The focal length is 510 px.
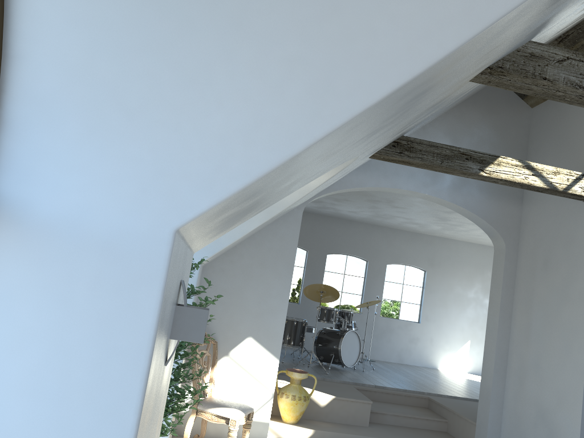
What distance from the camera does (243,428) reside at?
16.9ft

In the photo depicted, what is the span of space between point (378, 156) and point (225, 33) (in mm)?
3706

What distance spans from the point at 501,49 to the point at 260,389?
4462mm

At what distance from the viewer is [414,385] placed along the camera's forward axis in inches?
325

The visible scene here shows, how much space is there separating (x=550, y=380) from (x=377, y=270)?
6072mm

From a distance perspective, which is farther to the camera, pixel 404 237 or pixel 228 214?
pixel 404 237

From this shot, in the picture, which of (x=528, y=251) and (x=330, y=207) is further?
(x=330, y=207)

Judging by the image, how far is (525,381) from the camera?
5.68 m

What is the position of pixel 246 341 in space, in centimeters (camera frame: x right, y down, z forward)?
(-51, 136, 563)

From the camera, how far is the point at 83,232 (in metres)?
1.32

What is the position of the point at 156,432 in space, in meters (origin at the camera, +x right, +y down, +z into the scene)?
(-0.58, 0.91, 2.16)

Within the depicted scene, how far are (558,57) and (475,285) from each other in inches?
371

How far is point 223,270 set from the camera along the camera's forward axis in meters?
5.68

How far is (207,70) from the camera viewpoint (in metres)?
1.32

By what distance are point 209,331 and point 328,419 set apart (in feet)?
6.71

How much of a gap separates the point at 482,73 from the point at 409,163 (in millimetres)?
2044

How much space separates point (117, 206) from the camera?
134 cm

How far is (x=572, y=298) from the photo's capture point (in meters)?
5.19

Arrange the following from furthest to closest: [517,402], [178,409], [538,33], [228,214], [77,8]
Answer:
[517,402]
[178,409]
[538,33]
[228,214]
[77,8]

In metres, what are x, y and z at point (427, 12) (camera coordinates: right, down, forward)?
(0.35, -0.53, 1.29)

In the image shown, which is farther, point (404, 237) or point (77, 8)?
point (404, 237)

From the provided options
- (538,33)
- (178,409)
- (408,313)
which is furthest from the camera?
(408,313)

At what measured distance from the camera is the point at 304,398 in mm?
5968
